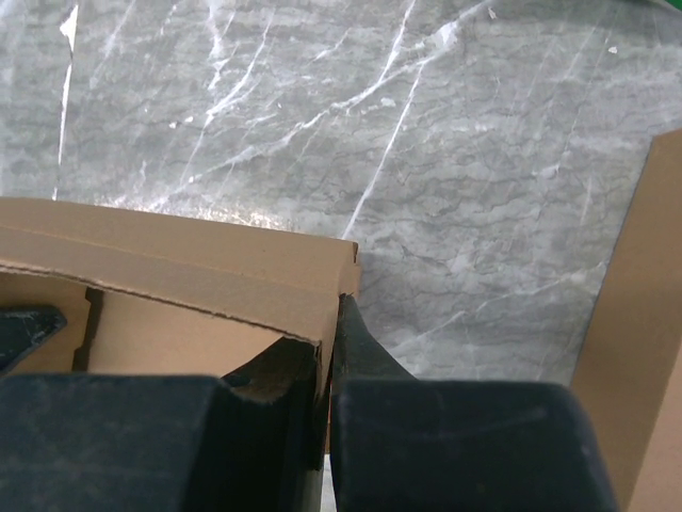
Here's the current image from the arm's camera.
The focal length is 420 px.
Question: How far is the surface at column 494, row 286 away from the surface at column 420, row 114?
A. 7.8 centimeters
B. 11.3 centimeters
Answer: B. 11.3 centimeters

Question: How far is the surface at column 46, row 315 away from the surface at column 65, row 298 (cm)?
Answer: 1.5 centimeters.

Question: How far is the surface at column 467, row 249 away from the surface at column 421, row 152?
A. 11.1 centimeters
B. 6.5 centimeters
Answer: B. 6.5 centimeters

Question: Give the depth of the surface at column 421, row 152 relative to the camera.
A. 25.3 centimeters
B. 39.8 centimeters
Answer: A. 25.3 centimeters

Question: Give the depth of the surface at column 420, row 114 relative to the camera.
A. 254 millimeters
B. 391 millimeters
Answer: A. 254 millimeters

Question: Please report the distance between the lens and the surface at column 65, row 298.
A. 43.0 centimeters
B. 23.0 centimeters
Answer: B. 23.0 centimeters

